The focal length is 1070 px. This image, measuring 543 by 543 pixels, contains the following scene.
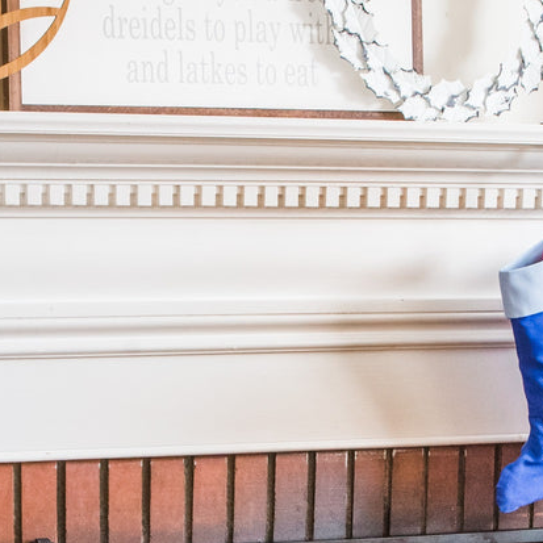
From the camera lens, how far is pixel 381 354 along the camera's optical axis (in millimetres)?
1457

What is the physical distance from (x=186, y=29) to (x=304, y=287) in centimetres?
39

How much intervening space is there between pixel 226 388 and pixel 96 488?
8.3 inches

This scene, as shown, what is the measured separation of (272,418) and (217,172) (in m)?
0.34

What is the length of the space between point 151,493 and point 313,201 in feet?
1.42

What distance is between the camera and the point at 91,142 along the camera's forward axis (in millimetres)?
1240

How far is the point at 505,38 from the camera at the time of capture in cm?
159

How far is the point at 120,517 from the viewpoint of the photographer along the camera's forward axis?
1.39 m

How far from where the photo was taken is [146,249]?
134 cm

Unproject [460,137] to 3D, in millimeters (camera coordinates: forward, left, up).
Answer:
(1349, -231, 166)

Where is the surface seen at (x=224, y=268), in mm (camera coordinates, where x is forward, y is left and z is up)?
(1373, 62, 3)

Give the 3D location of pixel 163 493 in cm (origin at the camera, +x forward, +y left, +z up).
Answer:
(140, 14, -29)

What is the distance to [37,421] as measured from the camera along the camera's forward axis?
134 centimetres

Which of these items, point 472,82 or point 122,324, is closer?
point 122,324

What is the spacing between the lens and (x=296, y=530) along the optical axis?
1.46m

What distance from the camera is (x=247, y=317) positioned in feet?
4.54

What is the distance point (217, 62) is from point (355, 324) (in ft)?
1.32

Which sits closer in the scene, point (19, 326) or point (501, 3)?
point (19, 326)

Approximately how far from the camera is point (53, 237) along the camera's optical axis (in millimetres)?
1305

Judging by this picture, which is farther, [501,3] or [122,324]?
[501,3]

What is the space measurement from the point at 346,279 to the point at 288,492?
296mm
